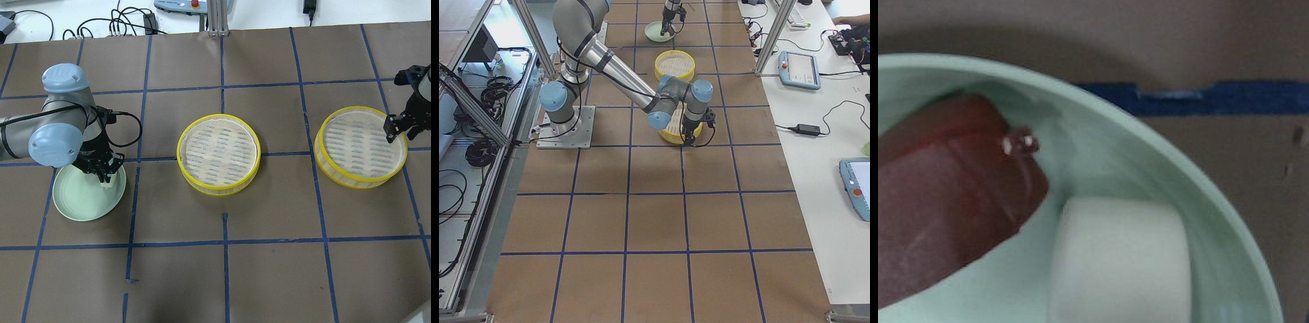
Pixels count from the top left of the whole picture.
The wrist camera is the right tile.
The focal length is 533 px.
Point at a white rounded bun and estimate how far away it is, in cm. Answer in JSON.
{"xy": [1118, 278], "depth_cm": 13.3}
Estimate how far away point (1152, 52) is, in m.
0.148
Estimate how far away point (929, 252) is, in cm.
12.8
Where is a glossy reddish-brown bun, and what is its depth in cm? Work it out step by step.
Location: (920, 216)
Edges: (878, 139), (965, 266)
Size in pixels = sqrt((965 - 878)^2 + (266 - 139)^2) = 154 px
Physical size ≈ 3.8 cm
Depth = focal length * physical size / size in pixels = 533 * 3.8 / 154 = 13.2 cm
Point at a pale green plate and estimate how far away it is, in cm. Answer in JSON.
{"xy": [1247, 308], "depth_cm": 15.6}
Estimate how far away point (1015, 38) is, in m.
0.150
